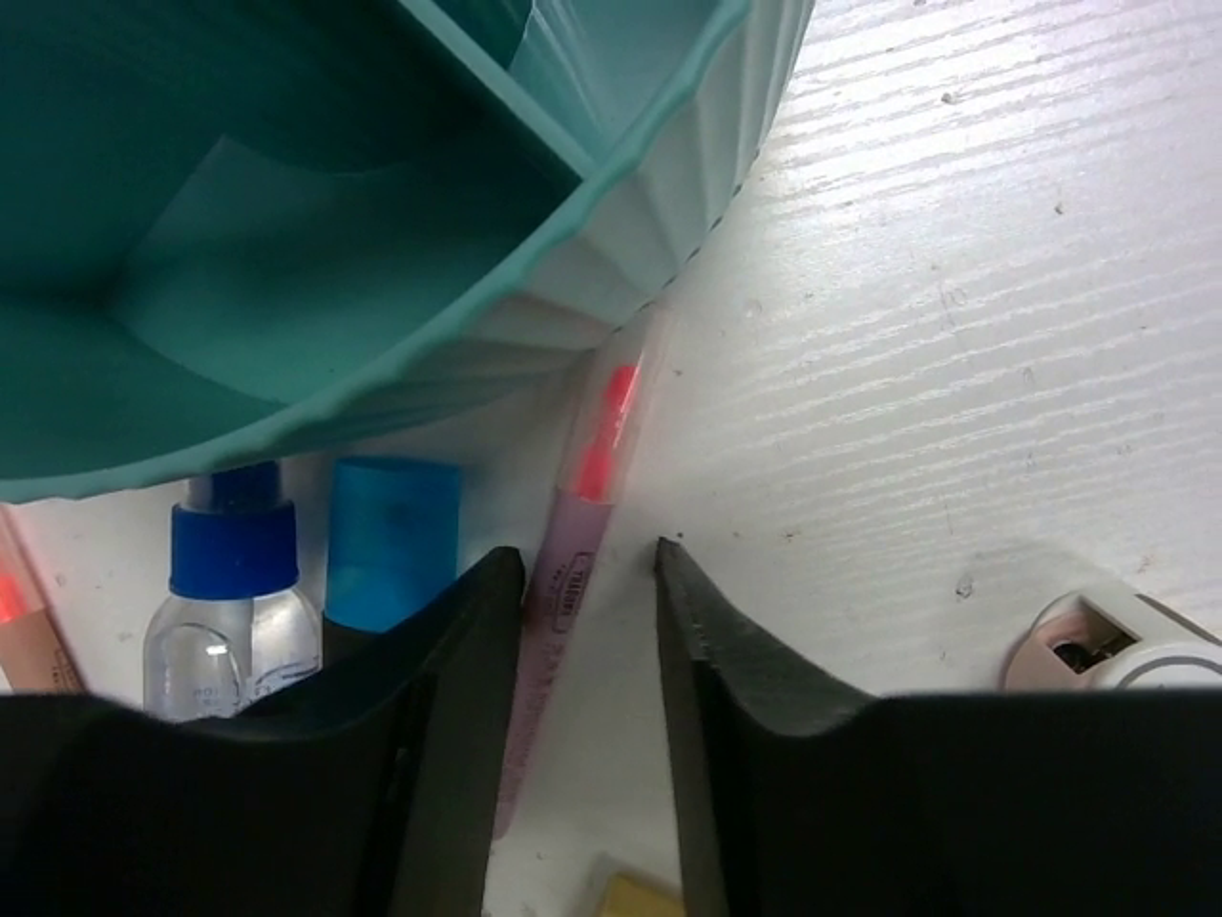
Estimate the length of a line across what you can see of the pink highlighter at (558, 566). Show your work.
Actual size ~ 1.1 cm
Edge pixels: (537, 560), (589, 575)
Size in the image = sqrt((589 - 537)**2 + (575 - 560)**2) = 54 px
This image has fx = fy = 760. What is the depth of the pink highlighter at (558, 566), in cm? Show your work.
Depth = focal length * actual size / size in the image = 760 * 1.1 / 54 = 15.5 cm
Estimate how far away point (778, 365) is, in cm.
14.3
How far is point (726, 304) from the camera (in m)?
0.143
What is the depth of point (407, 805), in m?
0.065
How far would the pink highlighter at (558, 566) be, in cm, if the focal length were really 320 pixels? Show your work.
Depth = focal length * actual size / size in the image = 320 * 1.1 / 54 = 6.5 cm
